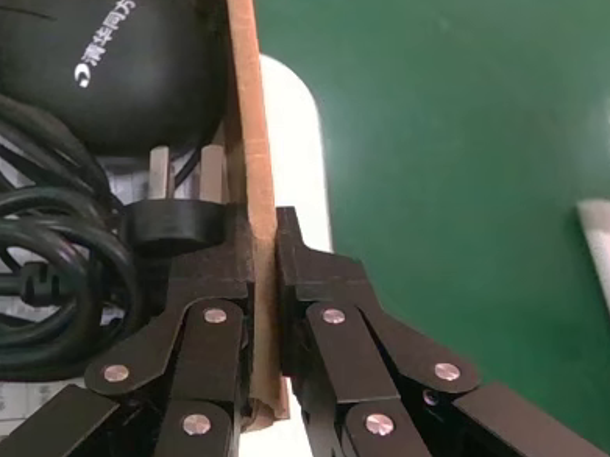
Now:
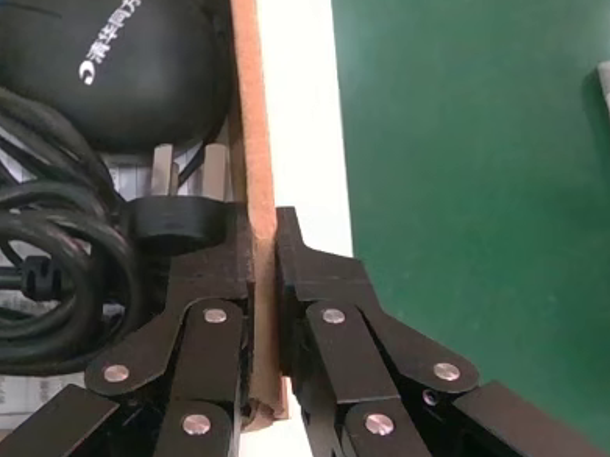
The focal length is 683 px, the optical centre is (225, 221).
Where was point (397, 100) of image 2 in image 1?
[393, 238]
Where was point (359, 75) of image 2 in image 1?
[358, 214]
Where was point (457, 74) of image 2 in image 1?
[449, 213]
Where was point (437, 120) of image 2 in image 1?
[431, 257]
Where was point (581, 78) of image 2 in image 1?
[562, 217]
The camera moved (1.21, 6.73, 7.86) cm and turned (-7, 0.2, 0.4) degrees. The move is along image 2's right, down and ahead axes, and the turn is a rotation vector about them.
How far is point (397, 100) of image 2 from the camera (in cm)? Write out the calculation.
In image 1: (393, 238)
Lens distortion: small
With the camera's turn undone = (393, 238) rotated by (7, -0.2, -0.4) degrees = (391, 153)
Parallax in y = 153 - 100 = 53 px
Pixels from centre = 153 - 221 = -68 px
Depth = (focal length * move down - pixels from centre * move ahead) / parallax = (683 * 6.73 - (-68) * 7.86) / 53 = (4596.59 - (-534.48)) / 53 = 5131.07 / 53 = 96.8 cm
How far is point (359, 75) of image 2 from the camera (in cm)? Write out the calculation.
In image 1: (358, 214)
Lens distortion: small
With the camera's turn undone = (358, 214) rotated by (7, -0.2, -0.4) degrees = (356, 129)
Parallax in y = 129 - 75 = 54 px
Pixels from centre = 129 - 221 = -92 px
Depth = (focal length * move down - pixels from centre * move ahead) / parallax = (683 * 6.73 - (-92) * 7.86) / 54 = (4596.59 - (-723.12)) / 54 = 5319.71 / 54 = 98.5 cm
